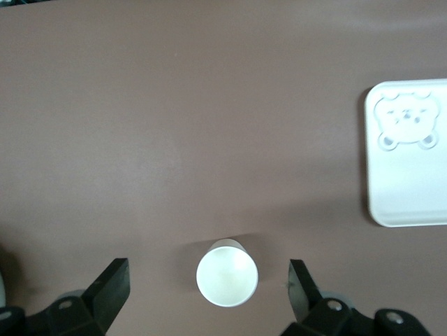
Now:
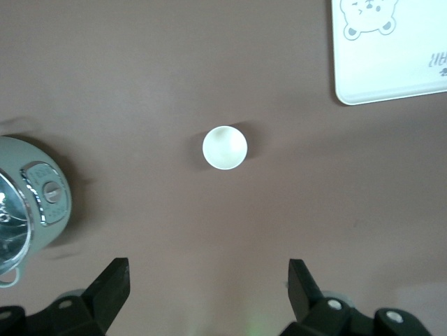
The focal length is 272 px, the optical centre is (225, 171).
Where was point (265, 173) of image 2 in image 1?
[274, 304]
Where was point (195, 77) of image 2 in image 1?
[196, 173]
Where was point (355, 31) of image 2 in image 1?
[391, 141]
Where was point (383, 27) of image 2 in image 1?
[424, 140]
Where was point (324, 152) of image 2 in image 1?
[352, 282]
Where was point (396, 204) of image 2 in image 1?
out of view
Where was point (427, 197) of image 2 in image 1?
out of view
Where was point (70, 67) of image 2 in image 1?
[45, 145]
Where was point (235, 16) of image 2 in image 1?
[253, 110]
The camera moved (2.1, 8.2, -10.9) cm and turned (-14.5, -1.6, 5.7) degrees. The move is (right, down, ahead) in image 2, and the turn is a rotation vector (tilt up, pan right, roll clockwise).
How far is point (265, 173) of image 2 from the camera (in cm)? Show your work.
Same point in image 1: (274, 304)
Lens distortion: small
Without the rotation = (274, 304) rotated by (14.5, 1.6, -5.7) degrees = (286, 222)
Parallax in y = 222 - 173 = 49 px
Pixels from centre = 222 - 171 = 51 px
Depth = (focal length × move down - pixels from centre × move ahead) / parallax = (272 × 8.2 - 51 × (-10.9)) / 49 = (2230.4 - (-555.9)) / 49 = 2786.3 / 49 = 56.9 cm
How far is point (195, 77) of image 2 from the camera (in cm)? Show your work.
Same point in image 1: (196, 173)
Lens distortion: small
Without the rotation = (196, 173) rotated by (14.5, 1.6, -5.7) degrees = (200, 106)
Parallax in y = 106 - 77 = 29 px
Pixels from centre = 106 - 171 = -65 px
Depth = (focal length × move down - pixels from centre × move ahead) / parallax = (272 × 8.2 - (-65) × (-10.9)) / 29 = (2230.4 - 708.5) / 29 = 1521.9 / 29 = 52.5 cm
